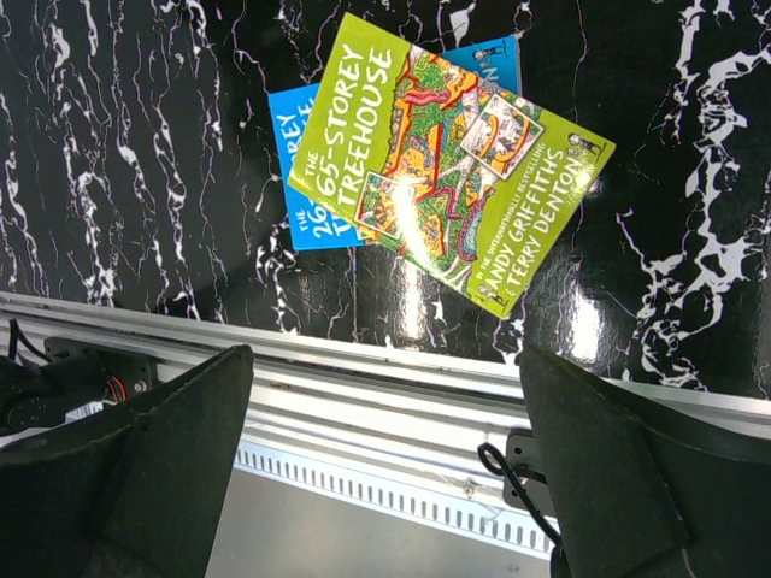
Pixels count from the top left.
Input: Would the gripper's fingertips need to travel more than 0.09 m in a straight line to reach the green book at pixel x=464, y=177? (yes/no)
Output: Yes
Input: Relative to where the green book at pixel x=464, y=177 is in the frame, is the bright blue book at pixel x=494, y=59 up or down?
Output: Up
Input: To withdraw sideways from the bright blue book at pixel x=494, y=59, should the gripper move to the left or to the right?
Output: Left
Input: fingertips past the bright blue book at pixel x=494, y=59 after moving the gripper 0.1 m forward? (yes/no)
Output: No
